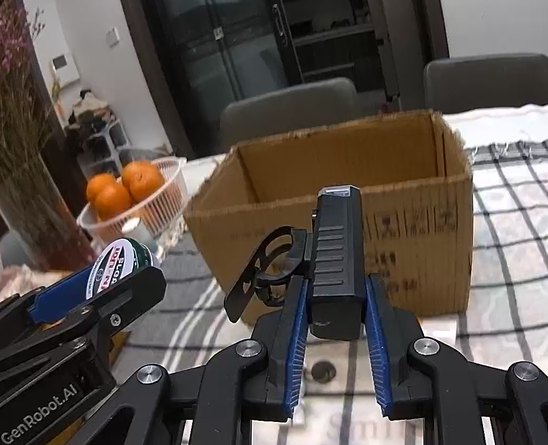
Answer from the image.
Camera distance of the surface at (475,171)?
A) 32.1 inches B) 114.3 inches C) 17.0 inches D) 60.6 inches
C

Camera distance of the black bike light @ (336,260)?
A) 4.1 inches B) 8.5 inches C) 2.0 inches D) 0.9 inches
A

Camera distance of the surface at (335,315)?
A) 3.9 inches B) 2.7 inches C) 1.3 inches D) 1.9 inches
A

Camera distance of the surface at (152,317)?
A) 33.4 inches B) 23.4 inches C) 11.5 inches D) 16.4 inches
D

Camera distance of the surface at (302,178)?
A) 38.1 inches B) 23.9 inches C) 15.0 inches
C

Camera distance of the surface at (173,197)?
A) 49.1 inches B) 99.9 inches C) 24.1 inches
C

